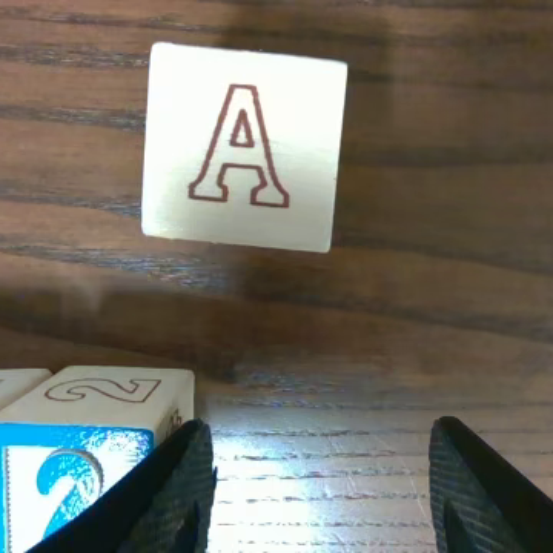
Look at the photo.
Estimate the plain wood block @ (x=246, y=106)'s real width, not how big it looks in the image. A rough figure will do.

approximately 3 centimetres

